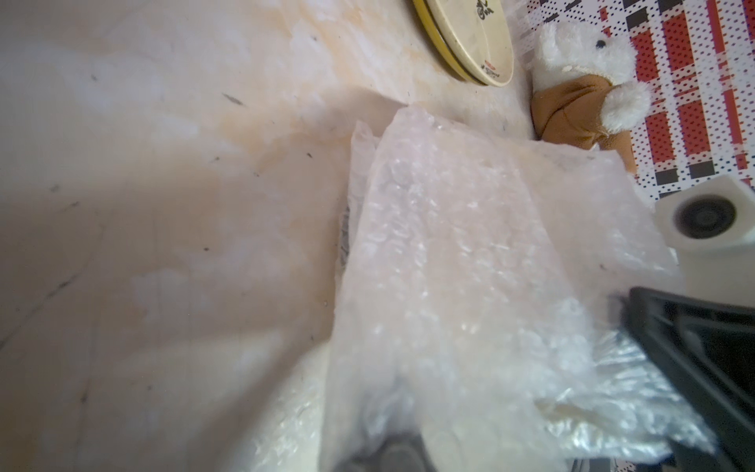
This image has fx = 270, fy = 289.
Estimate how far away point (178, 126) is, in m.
0.09
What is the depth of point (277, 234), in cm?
10.7
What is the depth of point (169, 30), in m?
0.09
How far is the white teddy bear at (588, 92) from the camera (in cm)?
33.1
